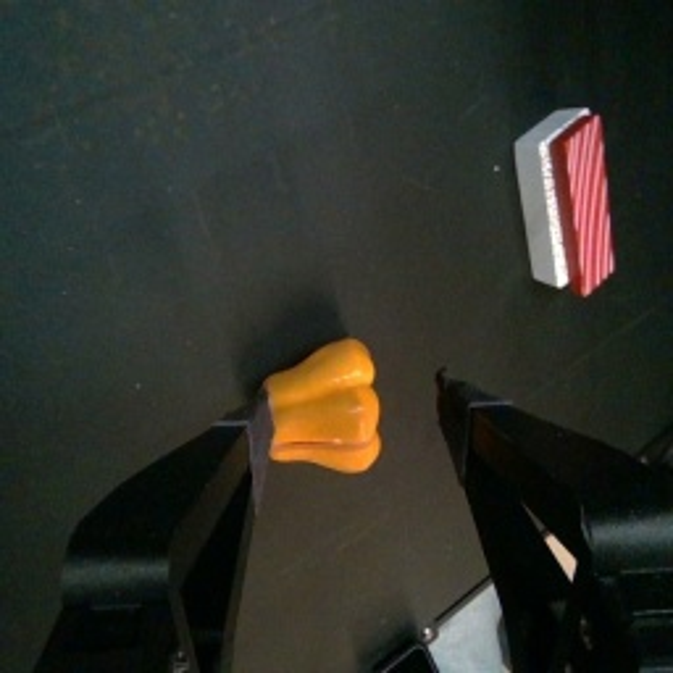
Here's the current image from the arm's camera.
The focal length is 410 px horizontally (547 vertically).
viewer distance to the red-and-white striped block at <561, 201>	230 mm
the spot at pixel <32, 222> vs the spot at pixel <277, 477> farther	the spot at pixel <277, 477>
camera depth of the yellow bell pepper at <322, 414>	193 mm
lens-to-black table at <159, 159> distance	177 mm
